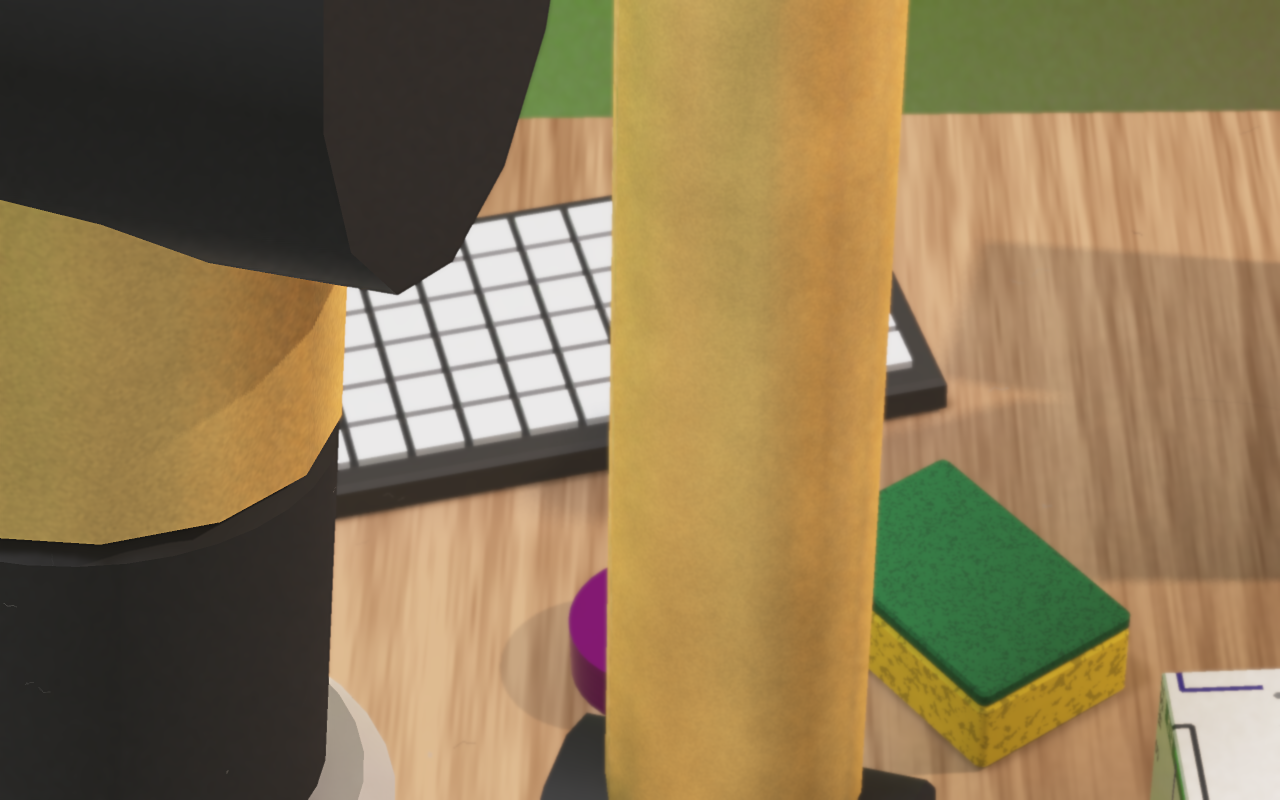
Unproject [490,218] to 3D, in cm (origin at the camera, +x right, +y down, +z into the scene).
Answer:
(-5.2, -6.4, 130.0)

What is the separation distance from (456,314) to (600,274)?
0.053 m

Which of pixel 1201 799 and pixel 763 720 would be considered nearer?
pixel 763 720

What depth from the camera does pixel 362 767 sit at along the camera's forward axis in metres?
0.475

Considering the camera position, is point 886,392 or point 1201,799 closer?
point 1201,799

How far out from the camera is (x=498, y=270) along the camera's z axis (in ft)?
4.176

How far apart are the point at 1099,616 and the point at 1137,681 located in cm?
3.6

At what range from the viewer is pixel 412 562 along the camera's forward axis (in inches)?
46.75

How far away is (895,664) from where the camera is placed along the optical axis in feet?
3.697

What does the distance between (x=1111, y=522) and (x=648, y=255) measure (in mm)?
409

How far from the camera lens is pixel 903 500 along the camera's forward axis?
115.5 cm

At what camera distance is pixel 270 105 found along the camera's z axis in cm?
36.8

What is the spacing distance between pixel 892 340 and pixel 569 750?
0.336 m

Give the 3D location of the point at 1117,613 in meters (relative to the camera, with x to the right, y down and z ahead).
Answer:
(0.144, 0.064, 1.114)

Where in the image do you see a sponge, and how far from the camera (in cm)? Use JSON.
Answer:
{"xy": [985, 618], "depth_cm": 111.4}

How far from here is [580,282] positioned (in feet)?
4.155

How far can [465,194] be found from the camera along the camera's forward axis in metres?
0.418

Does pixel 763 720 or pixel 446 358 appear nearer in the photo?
pixel 763 720
